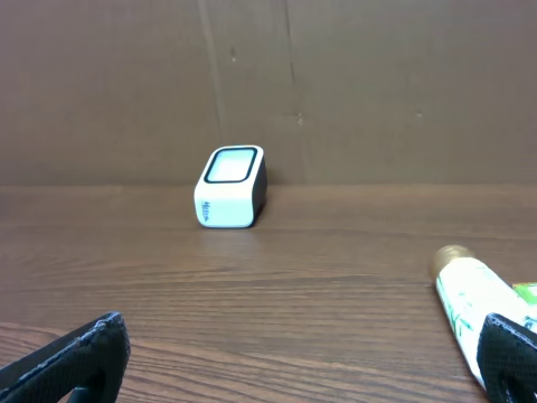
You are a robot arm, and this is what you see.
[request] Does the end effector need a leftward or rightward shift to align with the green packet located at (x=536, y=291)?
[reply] right
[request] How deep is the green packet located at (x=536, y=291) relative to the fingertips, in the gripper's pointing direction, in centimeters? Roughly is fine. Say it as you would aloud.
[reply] seventeen centimetres
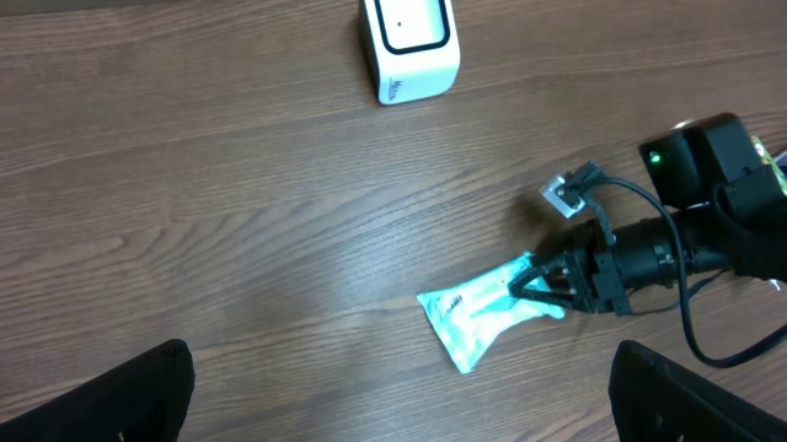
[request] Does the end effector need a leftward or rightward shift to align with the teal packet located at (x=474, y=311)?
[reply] right
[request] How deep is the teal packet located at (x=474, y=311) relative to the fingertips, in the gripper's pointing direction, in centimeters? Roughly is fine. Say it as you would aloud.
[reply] twenty-six centimetres
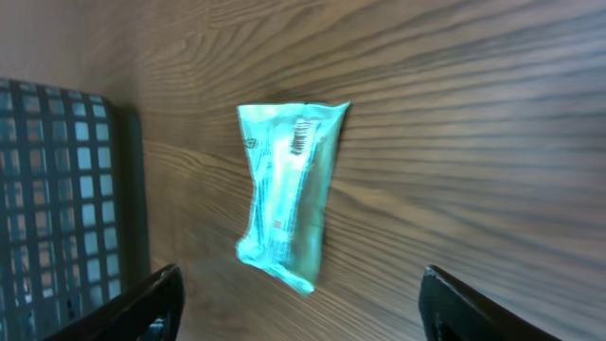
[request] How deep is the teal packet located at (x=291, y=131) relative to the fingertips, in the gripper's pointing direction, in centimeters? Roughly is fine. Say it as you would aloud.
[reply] twelve centimetres
